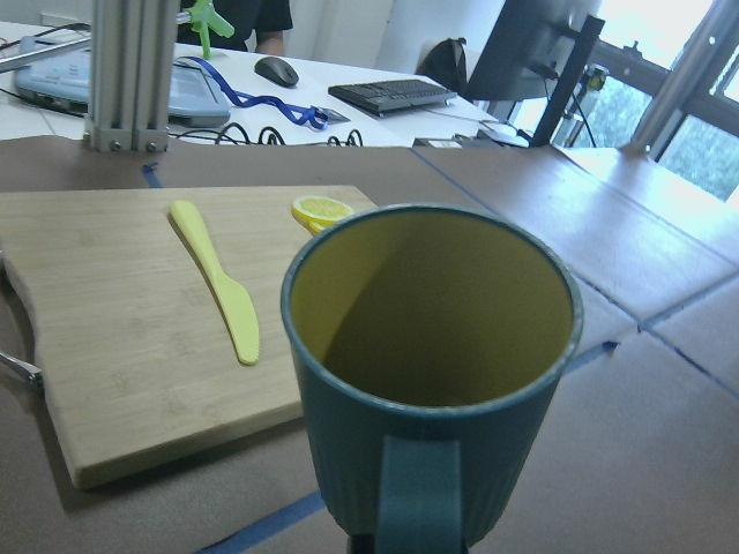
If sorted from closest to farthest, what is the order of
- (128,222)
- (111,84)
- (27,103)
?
(128,222)
(111,84)
(27,103)

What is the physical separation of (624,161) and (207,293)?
1109 millimetres

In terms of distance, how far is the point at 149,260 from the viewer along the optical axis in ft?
1.201

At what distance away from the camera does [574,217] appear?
0.779 meters

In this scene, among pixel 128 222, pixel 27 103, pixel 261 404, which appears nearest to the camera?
pixel 261 404

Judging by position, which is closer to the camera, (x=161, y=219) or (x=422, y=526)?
(x=422, y=526)

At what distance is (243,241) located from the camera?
1.381 ft

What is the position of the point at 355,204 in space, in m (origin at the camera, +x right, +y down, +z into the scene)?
(-0.015, -0.076, 0.540)

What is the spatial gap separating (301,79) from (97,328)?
106.1cm

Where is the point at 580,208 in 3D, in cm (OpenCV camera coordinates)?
(32.1, -11.0, 82.1)

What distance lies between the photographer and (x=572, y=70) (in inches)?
41.65

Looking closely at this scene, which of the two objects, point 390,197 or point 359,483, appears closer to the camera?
point 359,483

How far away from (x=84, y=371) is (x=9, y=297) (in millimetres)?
87

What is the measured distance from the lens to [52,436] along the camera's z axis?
0.259 meters

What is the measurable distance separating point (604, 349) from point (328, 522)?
33.6 cm

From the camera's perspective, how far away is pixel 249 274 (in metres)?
0.390

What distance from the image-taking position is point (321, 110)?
1.069 m

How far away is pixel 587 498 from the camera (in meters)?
0.344

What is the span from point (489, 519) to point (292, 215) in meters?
0.365

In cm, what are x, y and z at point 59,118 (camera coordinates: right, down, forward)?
(-42.3, -22.1, 72.9)

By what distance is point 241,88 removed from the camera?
3.468 ft

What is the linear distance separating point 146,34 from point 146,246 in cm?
19.1

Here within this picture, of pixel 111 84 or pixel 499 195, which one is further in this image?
pixel 499 195
